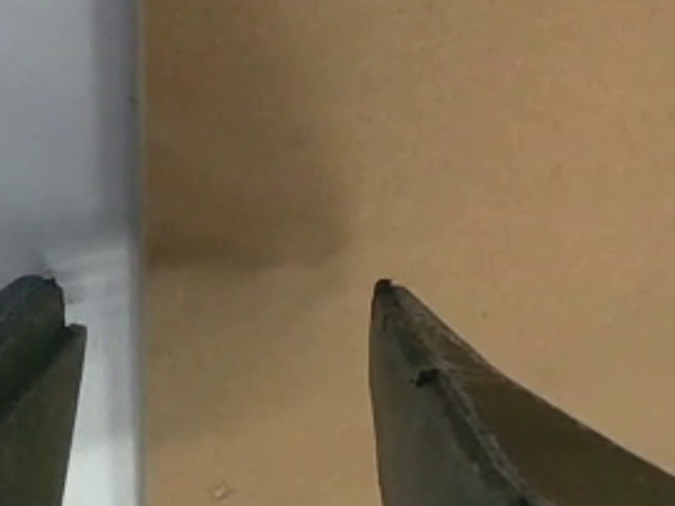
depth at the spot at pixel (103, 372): 16.0 centimetres
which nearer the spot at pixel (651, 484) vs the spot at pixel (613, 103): the spot at pixel (651, 484)
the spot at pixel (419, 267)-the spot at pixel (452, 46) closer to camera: the spot at pixel (452, 46)
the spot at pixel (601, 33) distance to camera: 15.6 centimetres
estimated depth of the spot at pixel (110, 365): 15.9 centimetres
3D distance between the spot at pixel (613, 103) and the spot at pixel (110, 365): 8.6 centimetres
